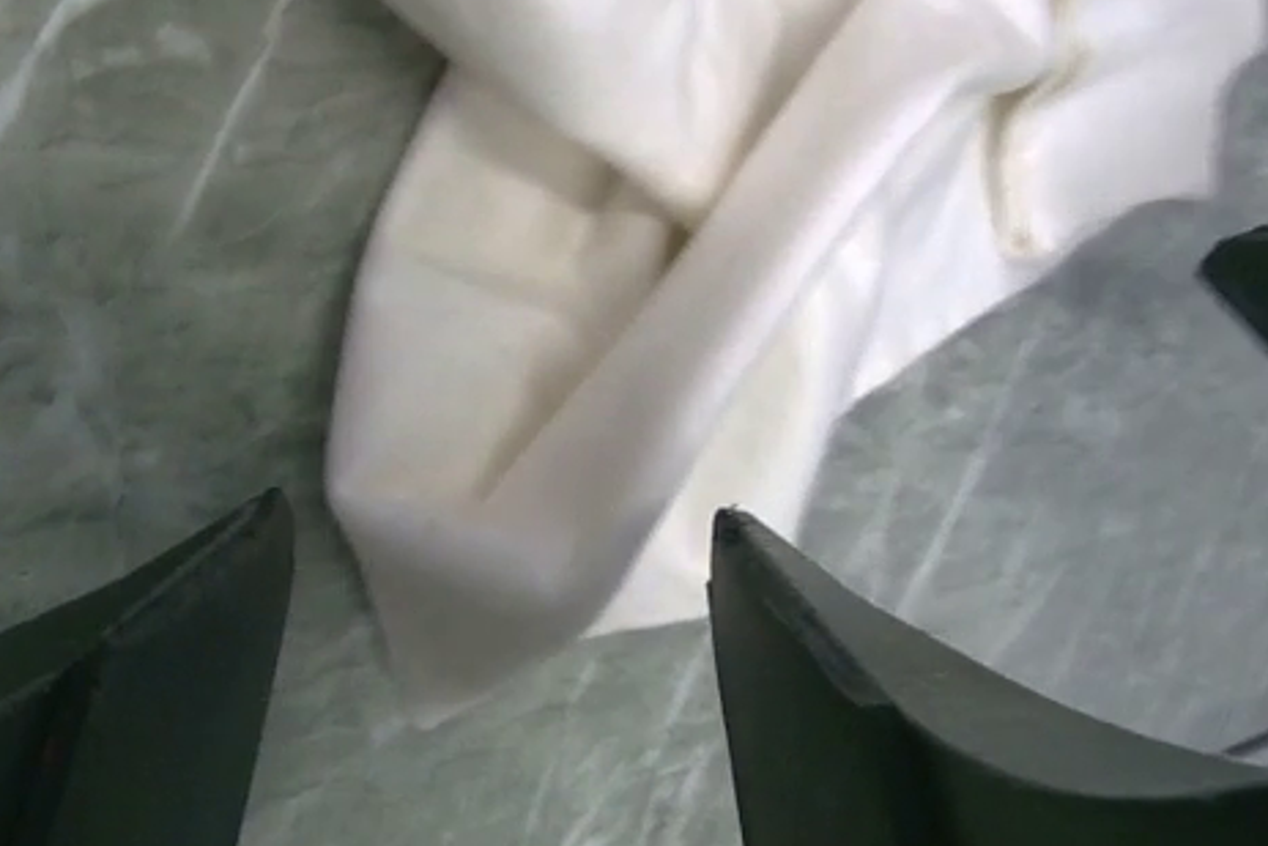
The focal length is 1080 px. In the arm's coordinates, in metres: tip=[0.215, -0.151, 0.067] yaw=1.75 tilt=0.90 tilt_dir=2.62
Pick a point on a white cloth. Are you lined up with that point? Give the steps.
White cloth: pixel (675, 141)
Going straight down, the gripper lands at: (339, 451)
Error right in the image ≈ 0.053 m
Error up in the image ≈ 0.052 m
Image right, in the arm's axes = (cos(yaw), sin(yaw)) = (cos(1.75), sin(1.75)) = (-0.178, 0.984)
Image up, in the arm's axes = (-sin(yaw), cos(yaw)) = (-0.984, -0.178)
Move = error right · image right + error up · image up = 0.053 · (-0.178, 0.984) + 0.052 · (-0.984, -0.178) = (-0.061, 0.043) m
New position = tip + move = (0.215, -0.151) + (-0.061, 0.043) = (0.154, -0.108) m
Distance to move = √((-0.061)² + 0.043²) = 0.075 m
Lined up (within 0.02 m)? 0.075 ≥ 0.02, so no
